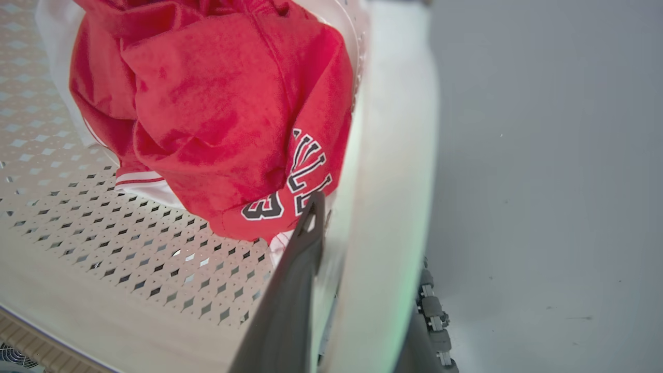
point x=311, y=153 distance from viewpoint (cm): 15.7
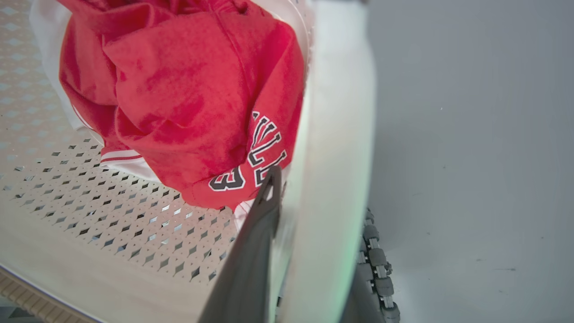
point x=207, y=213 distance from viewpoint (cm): 24.7
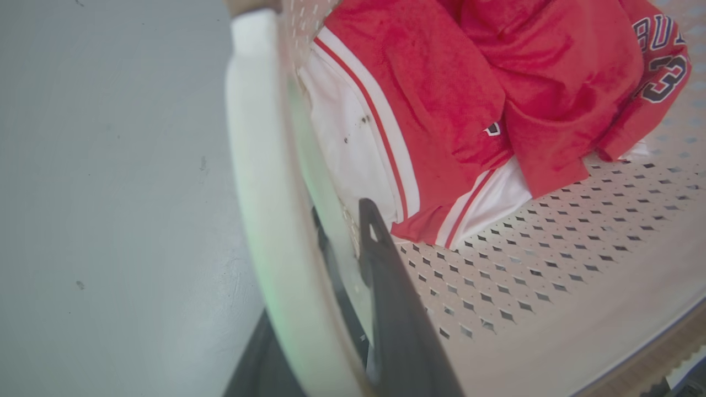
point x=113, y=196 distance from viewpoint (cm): 36.3
